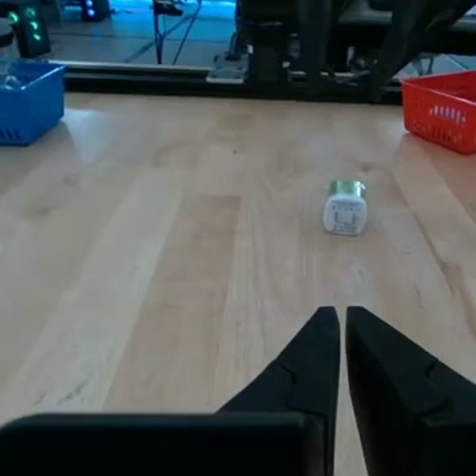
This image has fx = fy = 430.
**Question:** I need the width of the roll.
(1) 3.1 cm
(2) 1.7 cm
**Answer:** (1) 3.1 cm

